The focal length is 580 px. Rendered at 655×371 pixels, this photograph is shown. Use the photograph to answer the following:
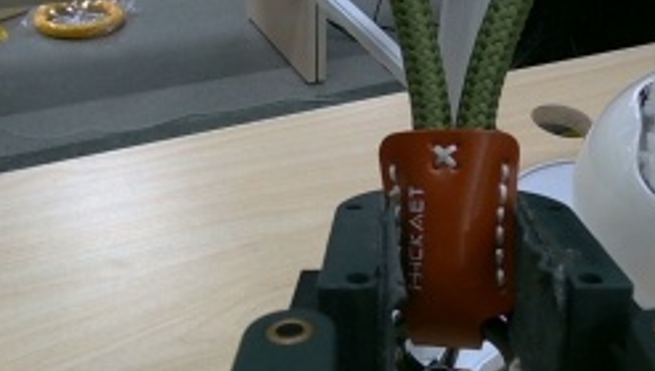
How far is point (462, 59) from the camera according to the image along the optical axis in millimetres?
154

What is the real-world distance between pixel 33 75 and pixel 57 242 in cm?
163.8

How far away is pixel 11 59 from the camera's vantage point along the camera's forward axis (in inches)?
72.28

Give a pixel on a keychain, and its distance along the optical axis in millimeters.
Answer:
[449,231], 94 millimeters

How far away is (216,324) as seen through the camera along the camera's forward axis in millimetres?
277

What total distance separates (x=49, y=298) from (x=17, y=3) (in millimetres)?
1287

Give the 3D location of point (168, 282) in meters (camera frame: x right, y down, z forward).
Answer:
(-0.078, 0.048, 0.298)

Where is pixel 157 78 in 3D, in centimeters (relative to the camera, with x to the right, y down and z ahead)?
(-49.1, -31.6, 178.4)

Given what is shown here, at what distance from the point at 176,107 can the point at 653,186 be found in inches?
61.26

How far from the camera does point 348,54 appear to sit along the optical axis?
1937 mm

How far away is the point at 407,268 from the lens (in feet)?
0.316

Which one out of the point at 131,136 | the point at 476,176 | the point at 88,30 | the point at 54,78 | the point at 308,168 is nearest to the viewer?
the point at 476,176

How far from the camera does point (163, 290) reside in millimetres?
294

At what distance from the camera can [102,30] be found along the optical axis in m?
1.933

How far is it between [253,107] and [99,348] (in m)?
1.437

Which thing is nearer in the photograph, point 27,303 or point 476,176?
point 476,176

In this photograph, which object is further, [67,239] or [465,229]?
[67,239]

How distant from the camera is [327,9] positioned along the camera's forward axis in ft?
0.581
